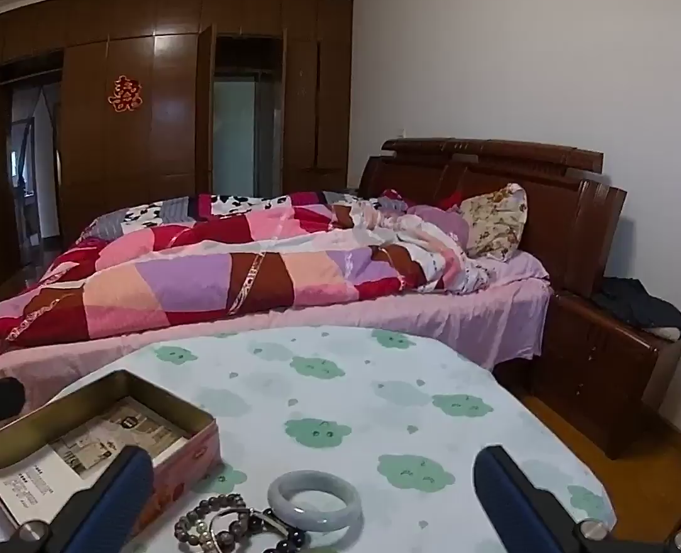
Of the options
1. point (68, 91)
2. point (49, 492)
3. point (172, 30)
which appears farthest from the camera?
point (172, 30)

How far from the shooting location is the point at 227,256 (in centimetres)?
103.5

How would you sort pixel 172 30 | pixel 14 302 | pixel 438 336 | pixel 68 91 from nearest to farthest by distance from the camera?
pixel 14 302
pixel 438 336
pixel 68 91
pixel 172 30

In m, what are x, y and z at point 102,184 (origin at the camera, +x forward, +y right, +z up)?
(2.720, -1.939, 0.849)

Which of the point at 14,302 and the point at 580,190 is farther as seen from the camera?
the point at 580,190

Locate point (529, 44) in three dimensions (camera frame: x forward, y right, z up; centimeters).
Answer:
(164.1, 103.4, 130.4)

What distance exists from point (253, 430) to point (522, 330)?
1241 millimetres

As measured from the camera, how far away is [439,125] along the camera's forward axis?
2.43 meters

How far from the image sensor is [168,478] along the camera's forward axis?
240mm

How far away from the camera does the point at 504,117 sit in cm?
191.2

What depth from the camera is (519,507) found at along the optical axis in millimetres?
71

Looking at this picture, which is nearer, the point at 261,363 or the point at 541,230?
the point at 261,363

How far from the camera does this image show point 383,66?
2.93 metres

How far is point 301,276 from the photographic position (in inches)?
42.58

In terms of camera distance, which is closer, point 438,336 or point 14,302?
point 14,302

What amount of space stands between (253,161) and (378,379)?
3.94 metres

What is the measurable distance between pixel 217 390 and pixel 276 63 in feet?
11.29

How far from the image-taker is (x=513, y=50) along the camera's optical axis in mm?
1750

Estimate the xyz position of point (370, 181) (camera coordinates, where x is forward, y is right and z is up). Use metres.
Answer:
(2.861, 0.233, 0.725)

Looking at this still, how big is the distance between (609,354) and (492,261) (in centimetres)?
59.4

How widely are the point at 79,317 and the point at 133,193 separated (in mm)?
2496

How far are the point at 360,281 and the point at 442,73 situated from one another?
194.3 centimetres

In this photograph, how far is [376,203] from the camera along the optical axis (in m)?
2.16
